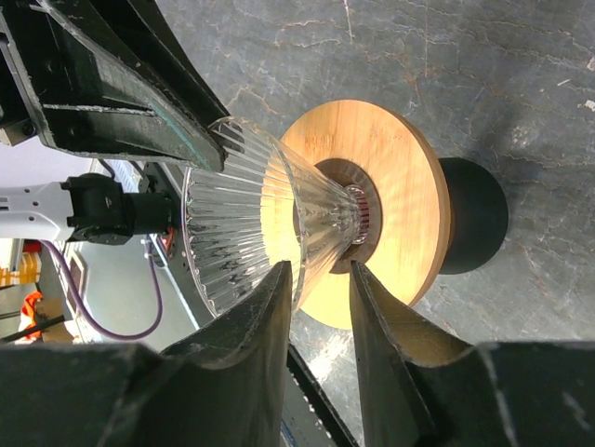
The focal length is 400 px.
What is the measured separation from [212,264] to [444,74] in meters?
0.233

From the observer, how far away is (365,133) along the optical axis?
19.4 cm

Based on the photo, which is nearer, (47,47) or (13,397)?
(13,397)

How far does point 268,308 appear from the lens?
0.098 m

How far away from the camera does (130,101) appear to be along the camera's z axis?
0.181m

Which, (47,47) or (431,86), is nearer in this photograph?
(47,47)

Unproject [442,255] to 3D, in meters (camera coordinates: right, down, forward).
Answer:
(0.065, 0.014, 0.175)

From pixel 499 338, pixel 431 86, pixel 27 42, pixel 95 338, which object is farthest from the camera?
pixel 95 338

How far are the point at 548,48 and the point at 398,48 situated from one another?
0.120 metres

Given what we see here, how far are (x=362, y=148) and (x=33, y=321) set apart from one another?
12.058 ft

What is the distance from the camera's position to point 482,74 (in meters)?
0.288

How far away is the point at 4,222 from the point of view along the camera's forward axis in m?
0.464

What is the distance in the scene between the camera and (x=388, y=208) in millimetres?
187

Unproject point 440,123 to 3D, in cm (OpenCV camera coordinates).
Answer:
(11.5, -8.1, 31.4)

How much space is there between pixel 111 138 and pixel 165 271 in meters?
0.488

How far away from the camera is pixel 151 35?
18.2cm

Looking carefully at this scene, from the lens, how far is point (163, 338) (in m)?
0.678

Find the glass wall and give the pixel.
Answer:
(319, 274)
